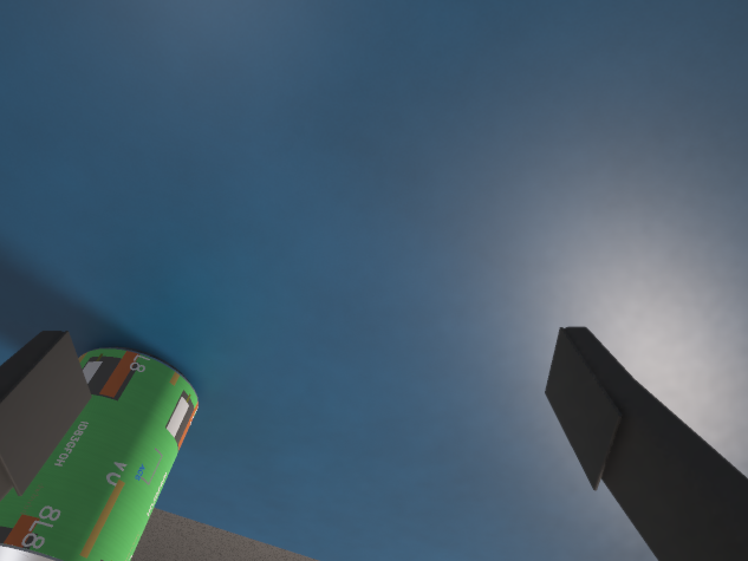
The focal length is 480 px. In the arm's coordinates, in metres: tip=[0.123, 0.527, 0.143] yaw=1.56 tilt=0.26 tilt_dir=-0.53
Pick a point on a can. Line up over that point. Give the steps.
Can: at (95, 471)
Spot straight below the gripper: (364, 172)
Offset right in the picture ≈ -0.115 m
Offset up in the picture ≈ -0.122 m
Picture right, in the arm's axes = (cos(yaw), sin(yaw)) = (cos(1.56), sin(1.56)) = (0.011, 1.000)
Picture up, in the arm's axes = (-sin(yaw), cos(yaw)) = (-1.000, 0.011)
Move = offset right × picture right + offset up × picture up = -0.115 × (0.011, 1.000) + (-0.122) × (-1.000, 0.011) = (0.121, -0.116) m
Goal = tip + move = (0.123, 0.527) + (0.121, -0.116) = (0.244, 0.411) m
Length of the move = √(0.121² + (-0.116)²) = 0.168 m
Lined up to begin with (within 0.02 m)? 0.168 ≥ 0.02, so no
